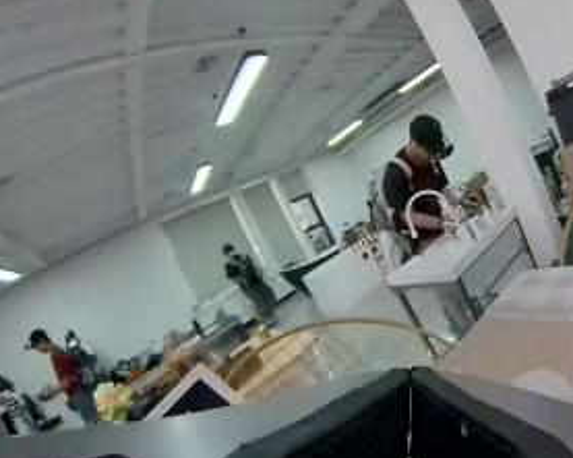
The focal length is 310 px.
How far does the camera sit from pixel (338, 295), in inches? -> 171.5 in
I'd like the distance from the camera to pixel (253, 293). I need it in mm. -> 5099 mm
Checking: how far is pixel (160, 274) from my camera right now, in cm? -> 511.0 cm
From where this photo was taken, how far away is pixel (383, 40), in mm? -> 3217 mm
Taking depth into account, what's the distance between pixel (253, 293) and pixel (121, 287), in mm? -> 2037 mm
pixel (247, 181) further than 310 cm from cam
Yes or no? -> Yes
